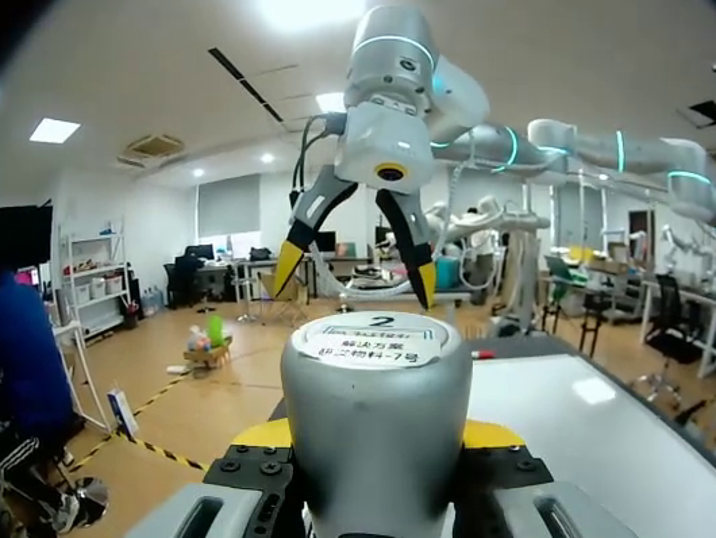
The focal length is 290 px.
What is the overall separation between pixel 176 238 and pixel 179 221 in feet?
1.160

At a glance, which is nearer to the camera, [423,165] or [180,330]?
[423,165]

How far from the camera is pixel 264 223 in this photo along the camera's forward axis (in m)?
5.282

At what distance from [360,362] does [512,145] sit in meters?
0.554

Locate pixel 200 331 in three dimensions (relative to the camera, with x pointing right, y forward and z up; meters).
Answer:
(-1.387, 2.188, -0.509)

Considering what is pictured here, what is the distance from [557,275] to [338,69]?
2.707m

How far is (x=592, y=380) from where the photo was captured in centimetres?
39.1

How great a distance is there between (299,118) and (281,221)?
233.8cm

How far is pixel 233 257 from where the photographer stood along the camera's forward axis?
207.35 inches

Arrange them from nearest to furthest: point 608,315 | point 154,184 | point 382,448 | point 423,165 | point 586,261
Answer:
point 382,448 < point 423,165 < point 608,315 < point 586,261 < point 154,184

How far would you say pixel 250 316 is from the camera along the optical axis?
3.974m

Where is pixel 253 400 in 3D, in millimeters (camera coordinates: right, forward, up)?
(-752, 1753, -895)

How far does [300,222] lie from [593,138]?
67.5cm

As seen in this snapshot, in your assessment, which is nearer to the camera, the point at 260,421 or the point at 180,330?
the point at 260,421

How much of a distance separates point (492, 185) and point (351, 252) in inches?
113.45

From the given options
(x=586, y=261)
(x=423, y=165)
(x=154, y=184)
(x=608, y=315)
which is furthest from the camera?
(x=154, y=184)

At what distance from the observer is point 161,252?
173.32 inches

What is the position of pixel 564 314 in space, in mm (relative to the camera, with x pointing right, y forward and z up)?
(2835, 3175, -565)

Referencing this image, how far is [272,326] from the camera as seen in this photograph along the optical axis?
352.8 centimetres

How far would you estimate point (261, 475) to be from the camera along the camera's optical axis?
62mm

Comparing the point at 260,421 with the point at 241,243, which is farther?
the point at 241,243

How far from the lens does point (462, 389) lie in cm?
6.4

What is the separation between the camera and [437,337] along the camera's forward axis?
7.5 cm
